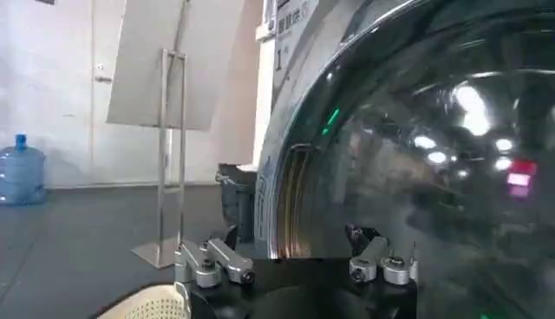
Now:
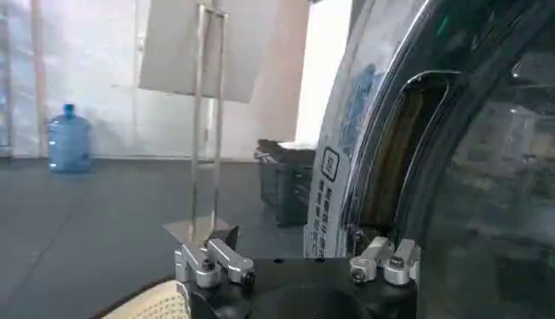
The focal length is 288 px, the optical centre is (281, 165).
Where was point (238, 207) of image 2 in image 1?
[201, 228]
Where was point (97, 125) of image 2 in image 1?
[51, 155]
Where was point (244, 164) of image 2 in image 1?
[206, 187]
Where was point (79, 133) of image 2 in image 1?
[31, 164]
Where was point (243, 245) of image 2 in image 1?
hidden
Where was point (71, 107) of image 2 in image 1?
[23, 137]
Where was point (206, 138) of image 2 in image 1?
[166, 163]
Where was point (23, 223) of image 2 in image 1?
out of view
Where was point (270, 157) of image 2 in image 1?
[229, 179]
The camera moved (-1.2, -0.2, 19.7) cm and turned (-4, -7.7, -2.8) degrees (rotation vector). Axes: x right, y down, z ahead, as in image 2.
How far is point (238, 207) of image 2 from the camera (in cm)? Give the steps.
Same point in image 1: (201, 228)
Lens distortion: small
With the camera's turn undone = (201, 228) rotated by (4, 7.7, 2.8) degrees = (240, 203)
Disparity in y = 203 - 207 = -4 px, too small to triangulate
Depth by eye: about 187.1 cm
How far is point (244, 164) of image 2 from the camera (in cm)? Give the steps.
Same point in image 1: (206, 187)
Lens distortion: small
With the camera's turn undone = (206, 187) rotated by (4, 7.7, 2.8) degrees = (246, 164)
Disparity in x = 246 - 244 = 2 px, too small to triangulate
Depth by eye: about 322.8 cm
